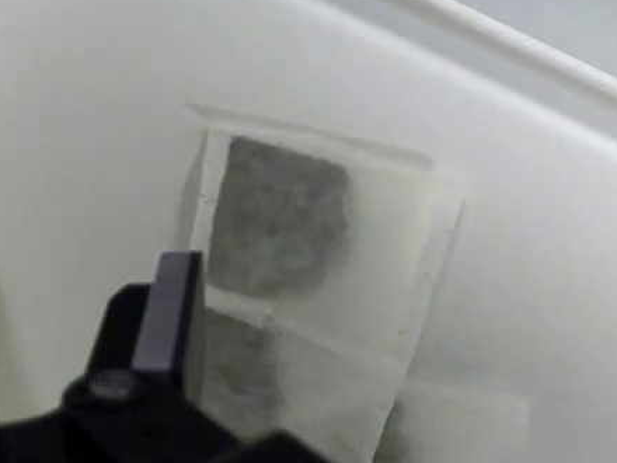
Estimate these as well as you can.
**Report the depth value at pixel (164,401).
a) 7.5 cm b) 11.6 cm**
b) 11.6 cm

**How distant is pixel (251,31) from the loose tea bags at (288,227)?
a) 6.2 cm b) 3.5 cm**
a) 6.2 cm

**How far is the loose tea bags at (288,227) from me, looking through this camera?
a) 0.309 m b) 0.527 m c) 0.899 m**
a) 0.309 m

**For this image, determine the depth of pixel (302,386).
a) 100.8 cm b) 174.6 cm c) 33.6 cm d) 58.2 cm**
c) 33.6 cm

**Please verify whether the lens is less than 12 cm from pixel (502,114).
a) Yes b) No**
b) No

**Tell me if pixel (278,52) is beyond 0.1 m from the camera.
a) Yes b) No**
a) Yes

